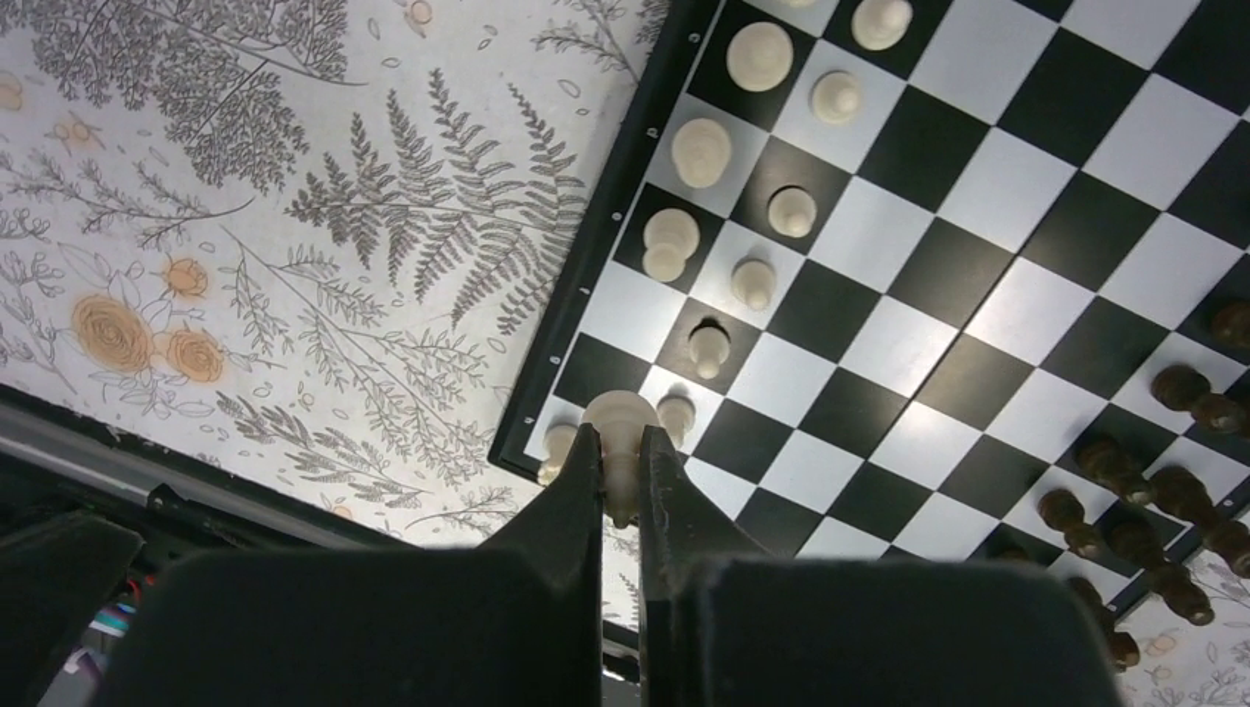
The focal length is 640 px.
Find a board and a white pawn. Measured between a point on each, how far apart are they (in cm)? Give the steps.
Board: pixel (1017, 268), depth ≈ 22.0 cm
White pawn: pixel (669, 231), depth ≈ 22.2 cm
Offset in the image plane ≈ 12.2 cm
Depth offset = 22.2 − 22.0 = 0.2 cm
Straight-line distance = √(offset in the image plane² + depth offset²) = √(12.2² + 0.2²) = 12.2 cm
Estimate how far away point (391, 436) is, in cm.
30.3
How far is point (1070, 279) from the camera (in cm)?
21.9
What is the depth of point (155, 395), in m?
0.310
